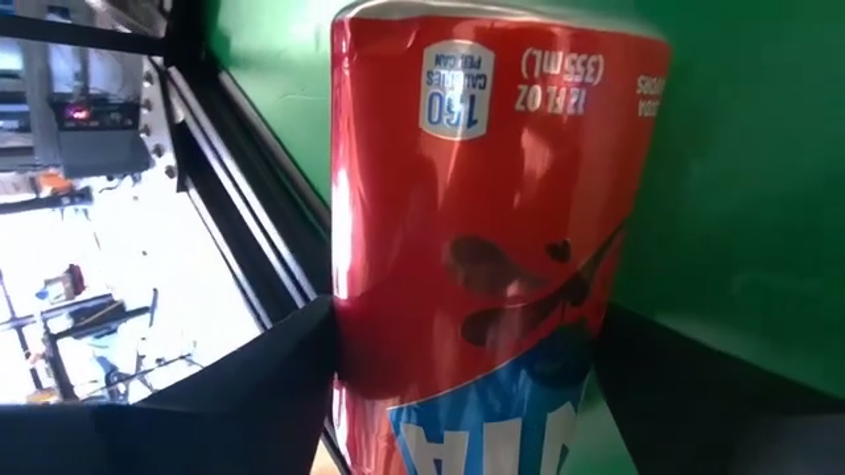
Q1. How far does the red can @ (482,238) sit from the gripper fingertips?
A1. 4.5 cm in a straight line.

